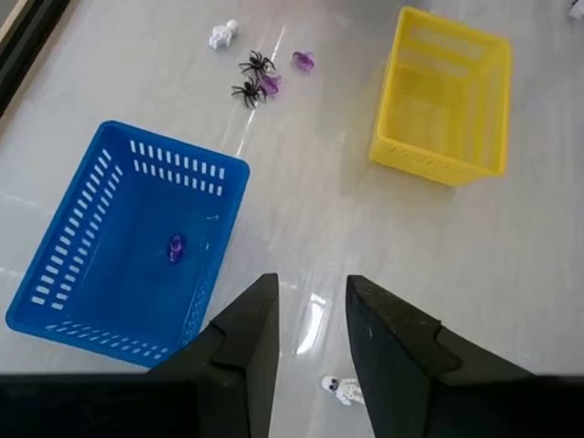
> How much jaw opening does the blue basket located at 108,299 require? Report lengths in cm. Just the number.
11
> Let me know the depth of the white skeleton located at 343,387. Report lengths in cm. Just the number.
30
> Could you estimate how far the blue basket located at 108,299 is from the camera? Report lengths in cm. Just the number.
30
